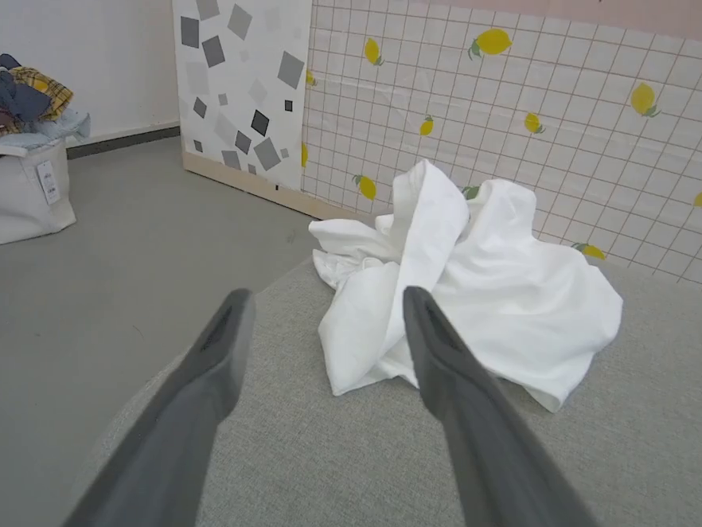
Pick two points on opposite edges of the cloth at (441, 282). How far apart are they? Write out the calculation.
True size ≈ 24.1 cm
Edges: (319, 273), (619, 296)
Size in pixels = √((619 - 319)² + (296 - 273)²) = 301 px
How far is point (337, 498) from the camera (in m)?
0.210
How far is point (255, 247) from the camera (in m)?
1.158
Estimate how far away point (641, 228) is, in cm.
82.5
